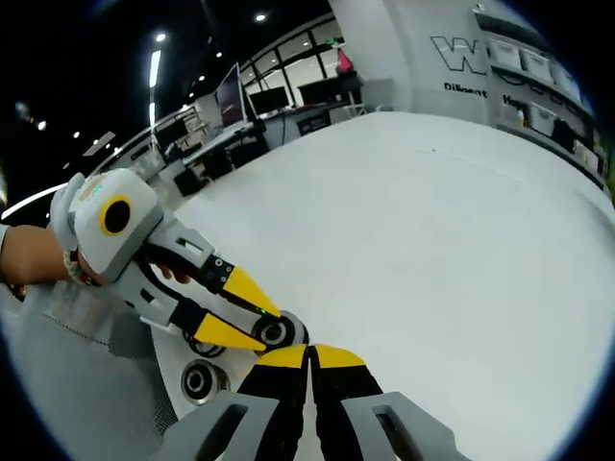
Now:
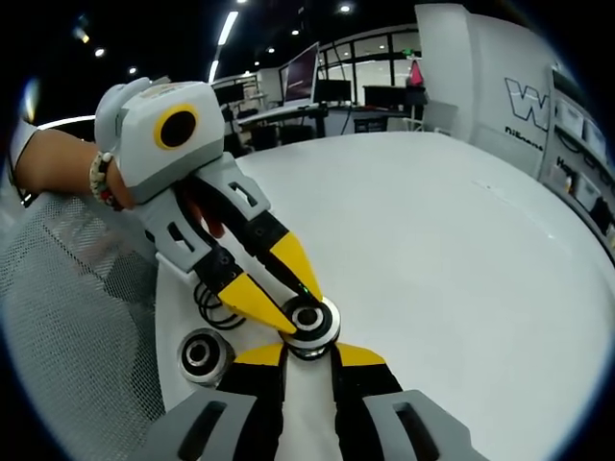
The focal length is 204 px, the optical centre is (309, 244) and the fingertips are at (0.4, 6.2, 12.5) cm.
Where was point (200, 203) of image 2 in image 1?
[161, 261]
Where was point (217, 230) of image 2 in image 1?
[183, 279]
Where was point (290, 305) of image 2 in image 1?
[257, 327]
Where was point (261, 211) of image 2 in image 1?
[208, 256]
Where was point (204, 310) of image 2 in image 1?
[194, 345]
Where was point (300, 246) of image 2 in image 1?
[248, 276]
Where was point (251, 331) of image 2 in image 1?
[233, 354]
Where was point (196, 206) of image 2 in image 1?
[159, 265]
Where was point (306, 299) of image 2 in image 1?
[267, 318]
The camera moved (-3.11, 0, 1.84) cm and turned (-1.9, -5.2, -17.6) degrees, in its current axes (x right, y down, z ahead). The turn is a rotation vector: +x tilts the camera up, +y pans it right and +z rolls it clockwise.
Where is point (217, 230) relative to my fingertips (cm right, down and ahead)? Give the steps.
In image 1: (183, 279)
Lens distortion: too large to triangulate
Depth by eye ≈ 16.4 cm
Right of the camera ≈ -8.0 cm
Down from the camera ≈ -1.2 cm
From the fingertips = (right, down, depth) − fingertips = (-8.0, -1.2, 16.4) − (0.4, 6.2, 12.5) = (-8.4, -7.4, 3.9) cm
Between the fingers? no
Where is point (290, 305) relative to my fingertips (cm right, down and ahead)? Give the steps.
In image 1: (257, 327)
Lens distortion: too large to triangulate
Depth by eye ≈ 13.1 cm
Right of the camera ≈ -1.3 cm
Down from the camera ≈ 4.1 cm
From the fingertips = (right, down, depth) − fingertips = (-1.3, 4.1, 13.1) − (0.4, 6.2, 12.5) = (-1.7, -2.1, 0.6) cm
Between the fingers? no
